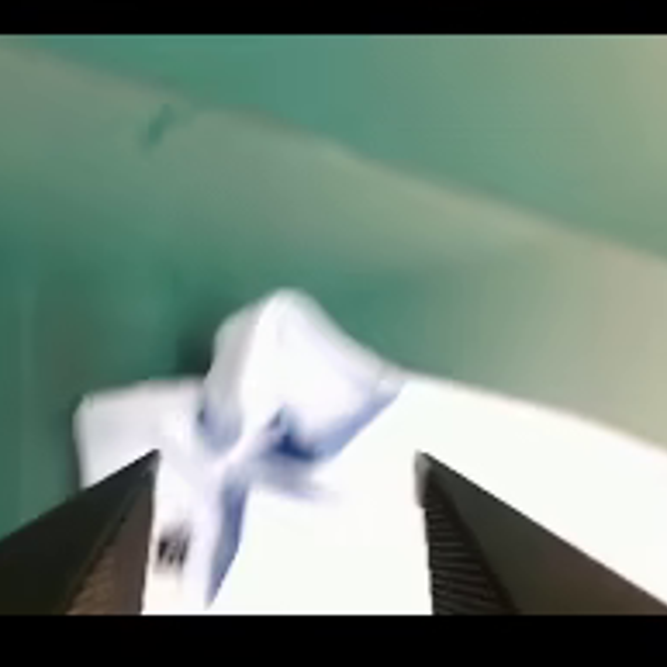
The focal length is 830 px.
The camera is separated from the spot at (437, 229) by 19.6 in.
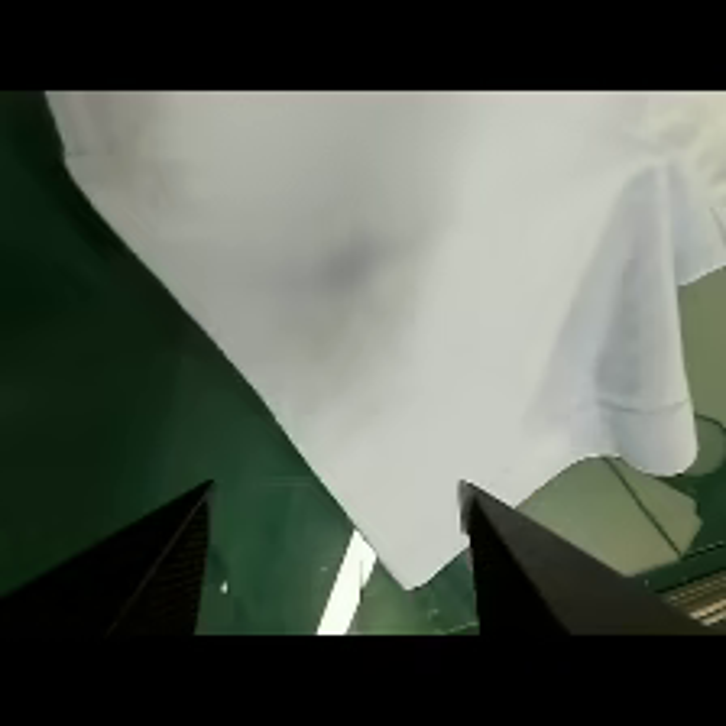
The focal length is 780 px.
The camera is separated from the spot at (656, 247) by 11.5 in.
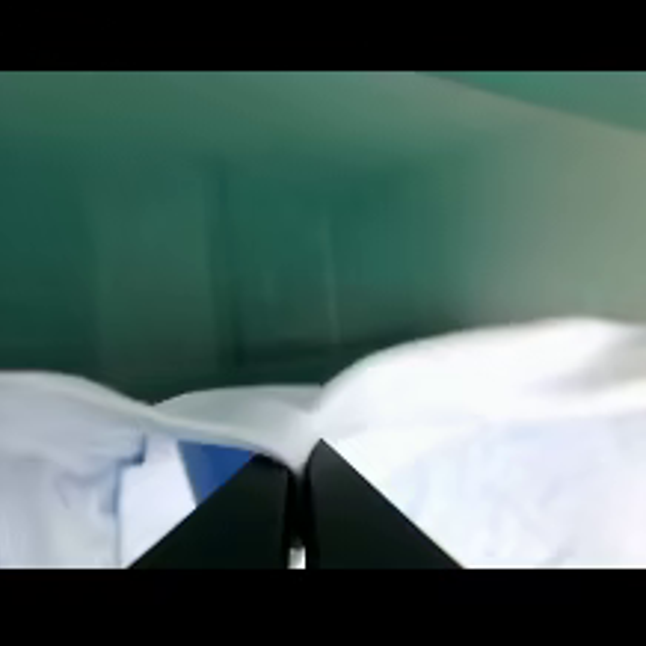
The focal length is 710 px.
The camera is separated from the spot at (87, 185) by 11.8 in.
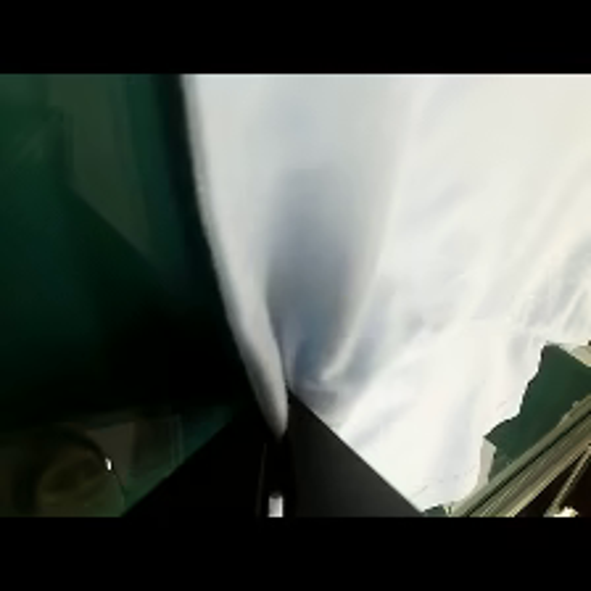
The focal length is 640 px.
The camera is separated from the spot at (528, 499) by 22.4 in.
